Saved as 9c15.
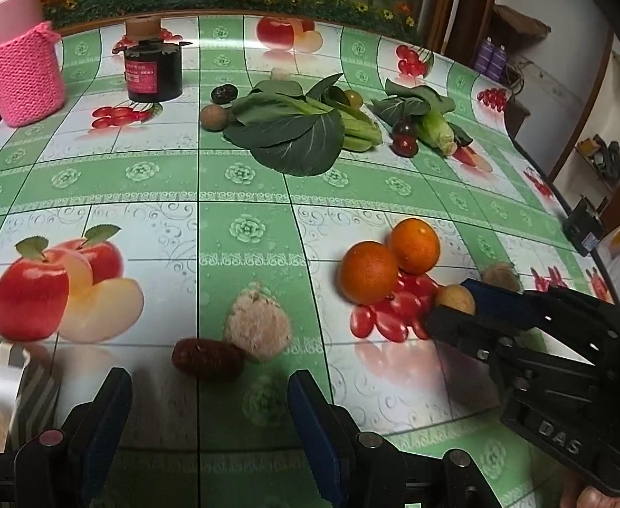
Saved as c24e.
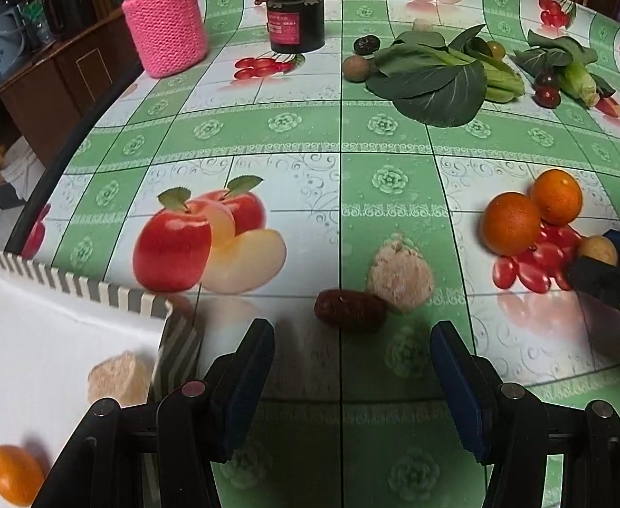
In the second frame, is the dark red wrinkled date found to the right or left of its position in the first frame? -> right
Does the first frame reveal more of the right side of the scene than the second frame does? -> yes
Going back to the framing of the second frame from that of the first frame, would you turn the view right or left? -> left
